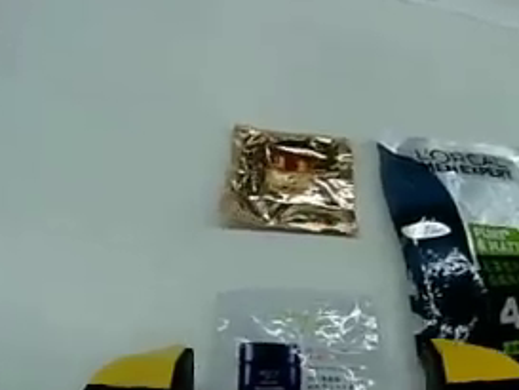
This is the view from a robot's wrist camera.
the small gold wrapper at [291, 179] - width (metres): 0.06
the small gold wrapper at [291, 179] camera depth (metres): 0.20
